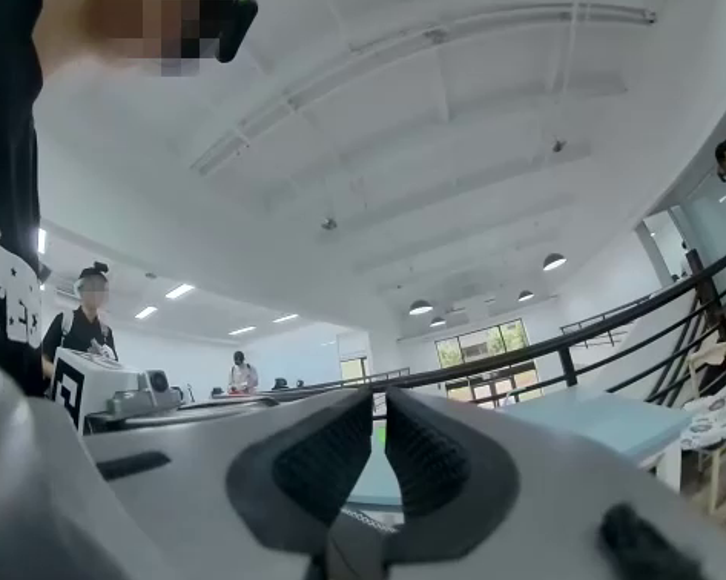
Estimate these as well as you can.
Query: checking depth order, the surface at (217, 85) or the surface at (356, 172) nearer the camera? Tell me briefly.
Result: That's the surface at (217, 85).
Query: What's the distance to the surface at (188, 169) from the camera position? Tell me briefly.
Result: Roughly 7.6 feet.
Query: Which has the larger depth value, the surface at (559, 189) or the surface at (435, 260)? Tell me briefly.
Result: The more distant is the surface at (435, 260).
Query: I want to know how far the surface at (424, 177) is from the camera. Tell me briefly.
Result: That's 11.5 feet.
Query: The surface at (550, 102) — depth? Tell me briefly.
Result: I'd say 6.5 feet.
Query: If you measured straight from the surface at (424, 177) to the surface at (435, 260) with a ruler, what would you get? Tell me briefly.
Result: Best guess: 9.3 feet.
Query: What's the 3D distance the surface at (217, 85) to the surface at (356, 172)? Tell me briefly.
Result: Straight line: 6.7 feet.
